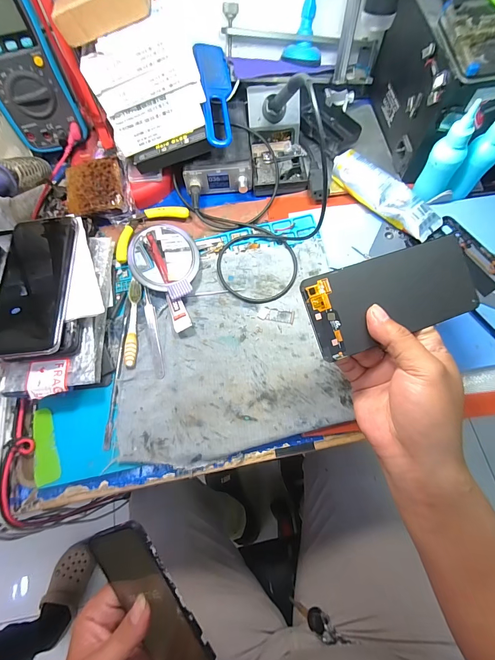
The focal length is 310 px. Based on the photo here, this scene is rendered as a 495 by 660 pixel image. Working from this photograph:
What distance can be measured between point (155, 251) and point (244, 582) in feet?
1.831

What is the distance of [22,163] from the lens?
33.8cm

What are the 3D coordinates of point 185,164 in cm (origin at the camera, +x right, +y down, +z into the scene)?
(-7.9, -20.9, 39.6)

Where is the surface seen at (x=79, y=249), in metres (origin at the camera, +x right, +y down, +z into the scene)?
(-0.182, -0.087, 0.341)

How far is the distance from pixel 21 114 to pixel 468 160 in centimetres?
53.8

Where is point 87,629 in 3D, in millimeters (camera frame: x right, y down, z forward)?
(-139, 260, 273)

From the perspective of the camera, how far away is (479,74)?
29.0 centimetres

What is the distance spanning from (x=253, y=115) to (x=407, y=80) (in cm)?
19.1

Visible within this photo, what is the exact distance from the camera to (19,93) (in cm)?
37.3

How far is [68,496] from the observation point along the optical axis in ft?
1.011

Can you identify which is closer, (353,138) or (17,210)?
(17,210)

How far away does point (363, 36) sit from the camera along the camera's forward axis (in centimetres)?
45.4

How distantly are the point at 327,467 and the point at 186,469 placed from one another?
0.325 metres

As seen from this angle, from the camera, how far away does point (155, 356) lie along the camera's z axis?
13.57 inches

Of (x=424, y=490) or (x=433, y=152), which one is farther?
(x=433, y=152)

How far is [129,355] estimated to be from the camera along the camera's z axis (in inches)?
13.36

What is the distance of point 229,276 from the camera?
377 mm

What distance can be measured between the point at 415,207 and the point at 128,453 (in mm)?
413

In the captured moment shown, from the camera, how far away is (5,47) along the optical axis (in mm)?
338

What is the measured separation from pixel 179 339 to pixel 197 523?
0.363 meters

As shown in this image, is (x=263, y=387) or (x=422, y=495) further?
(x=263, y=387)

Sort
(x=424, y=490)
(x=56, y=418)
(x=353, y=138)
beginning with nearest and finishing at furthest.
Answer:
(x=424, y=490), (x=56, y=418), (x=353, y=138)

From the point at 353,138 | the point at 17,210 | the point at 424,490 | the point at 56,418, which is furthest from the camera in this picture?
the point at 353,138
